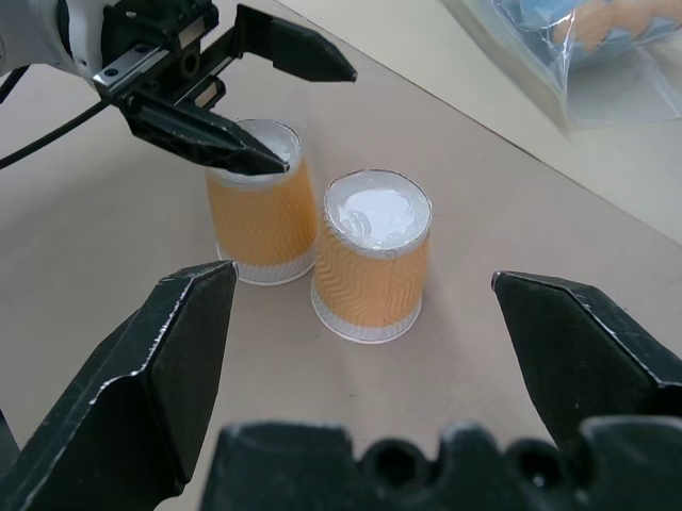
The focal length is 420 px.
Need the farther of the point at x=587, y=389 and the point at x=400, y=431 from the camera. the point at x=400, y=431
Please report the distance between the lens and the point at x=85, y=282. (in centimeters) ~27.1 centimeters
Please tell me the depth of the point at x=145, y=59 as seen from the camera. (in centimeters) ~18.9 centimeters
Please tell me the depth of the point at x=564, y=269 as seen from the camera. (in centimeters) ~29.1 centimeters
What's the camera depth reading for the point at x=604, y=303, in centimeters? ~7.2 centimeters
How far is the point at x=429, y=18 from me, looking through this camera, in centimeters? ~47.7 centimeters
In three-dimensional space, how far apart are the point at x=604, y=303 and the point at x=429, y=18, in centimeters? ~49.2 centimeters
